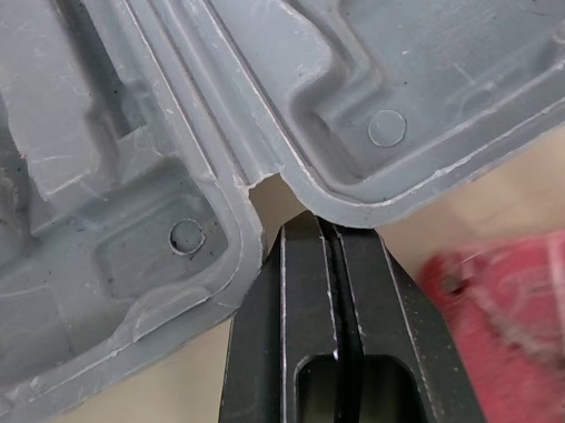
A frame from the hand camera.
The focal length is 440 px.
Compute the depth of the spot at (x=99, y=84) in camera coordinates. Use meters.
0.107 m.
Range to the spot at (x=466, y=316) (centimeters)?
Approximately 9.6 cm.
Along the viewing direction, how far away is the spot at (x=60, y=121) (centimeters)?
9.8 cm from the camera.
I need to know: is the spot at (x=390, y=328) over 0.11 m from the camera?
No.
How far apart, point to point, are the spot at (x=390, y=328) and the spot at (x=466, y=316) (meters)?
About 0.043 m.
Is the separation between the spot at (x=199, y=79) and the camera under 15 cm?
Yes.
